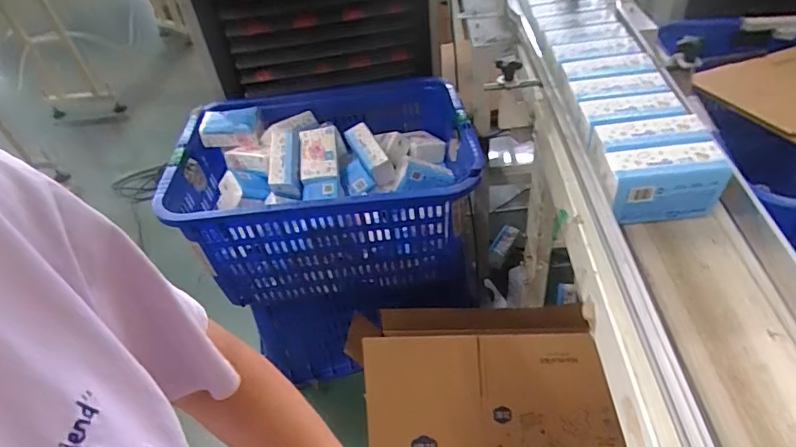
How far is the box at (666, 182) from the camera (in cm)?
63.1
